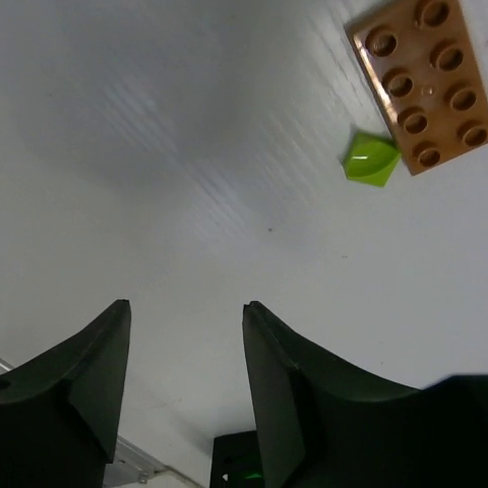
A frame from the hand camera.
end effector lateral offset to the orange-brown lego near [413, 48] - Right: 8 cm.
